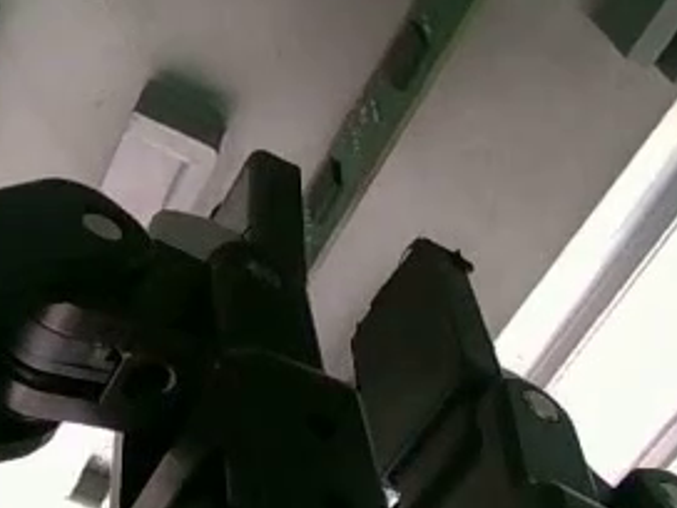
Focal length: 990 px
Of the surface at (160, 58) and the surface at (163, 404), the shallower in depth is the surface at (163, 404).
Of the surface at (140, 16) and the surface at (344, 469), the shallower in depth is the surface at (344, 469).
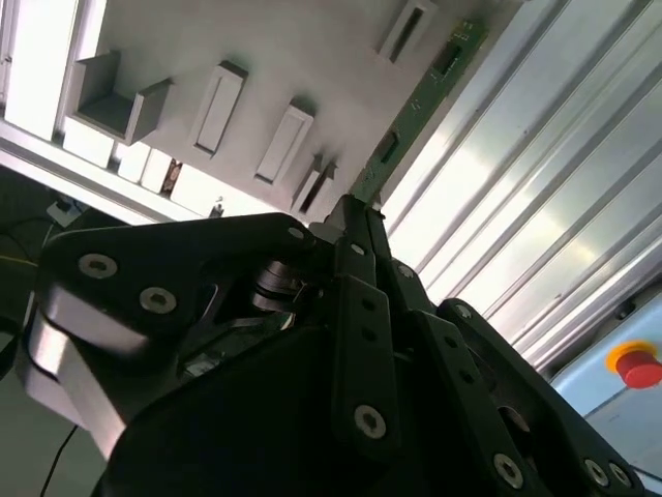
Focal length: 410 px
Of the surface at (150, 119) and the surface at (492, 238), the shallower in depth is the surface at (150, 119).
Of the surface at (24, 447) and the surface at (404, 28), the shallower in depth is the surface at (404, 28).
